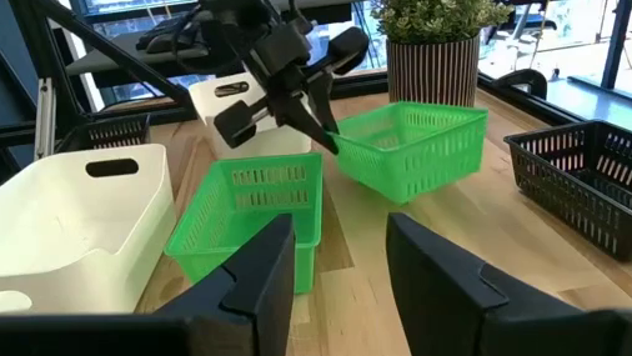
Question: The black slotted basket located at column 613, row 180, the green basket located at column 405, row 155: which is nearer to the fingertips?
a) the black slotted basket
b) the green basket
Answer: b)

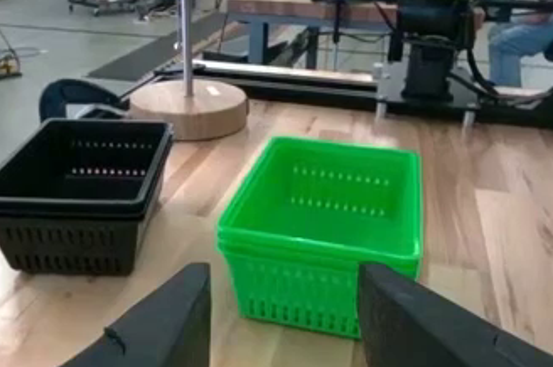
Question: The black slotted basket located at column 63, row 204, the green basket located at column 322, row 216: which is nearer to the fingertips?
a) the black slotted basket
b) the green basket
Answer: a)

